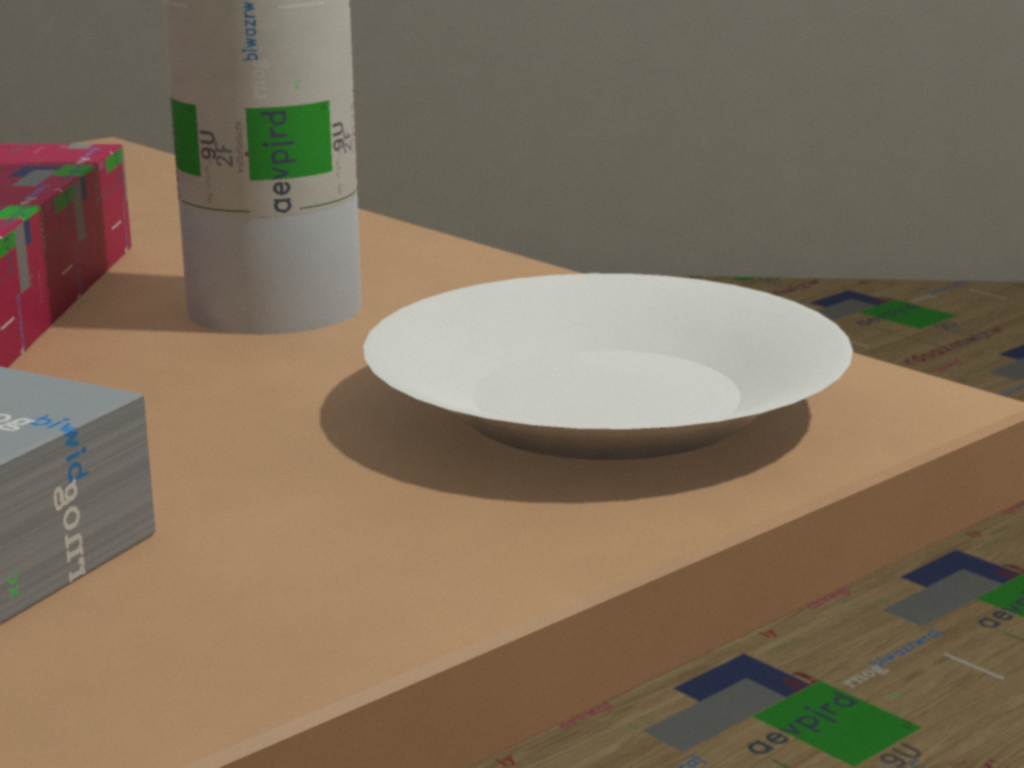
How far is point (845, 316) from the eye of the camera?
309.1 cm

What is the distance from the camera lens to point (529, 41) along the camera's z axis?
3217 millimetres

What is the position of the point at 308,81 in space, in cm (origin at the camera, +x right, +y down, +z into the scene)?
(-6.5, -9.6, 56.7)

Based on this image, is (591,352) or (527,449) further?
(591,352)

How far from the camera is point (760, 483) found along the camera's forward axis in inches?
18.35

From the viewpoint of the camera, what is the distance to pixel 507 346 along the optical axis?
1.810 feet

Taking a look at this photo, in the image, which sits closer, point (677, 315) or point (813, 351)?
point (813, 351)

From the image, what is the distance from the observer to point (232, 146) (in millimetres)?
568

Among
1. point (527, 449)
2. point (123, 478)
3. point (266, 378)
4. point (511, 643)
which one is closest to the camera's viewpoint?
point (511, 643)

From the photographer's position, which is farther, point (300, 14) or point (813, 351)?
point (300, 14)

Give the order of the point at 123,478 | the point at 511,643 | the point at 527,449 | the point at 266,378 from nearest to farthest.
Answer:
the point at 511,643 → the point at 123,478 → the point at 527,449 → the point at 266,378

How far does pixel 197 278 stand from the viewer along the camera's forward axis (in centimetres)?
59.3

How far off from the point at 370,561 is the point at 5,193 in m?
0.250

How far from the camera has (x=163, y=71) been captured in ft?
10.834

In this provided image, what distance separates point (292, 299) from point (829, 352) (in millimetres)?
181

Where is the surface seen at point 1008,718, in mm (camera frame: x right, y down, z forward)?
(506, 341, 1817)

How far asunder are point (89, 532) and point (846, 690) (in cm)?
155.2

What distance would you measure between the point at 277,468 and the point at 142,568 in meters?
0.066

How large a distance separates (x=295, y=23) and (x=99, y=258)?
141mm

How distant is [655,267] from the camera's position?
333.6cm

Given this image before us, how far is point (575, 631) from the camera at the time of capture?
0.403 meters

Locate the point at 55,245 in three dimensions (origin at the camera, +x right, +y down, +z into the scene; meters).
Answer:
(-0.154, -0.047, 0.601)
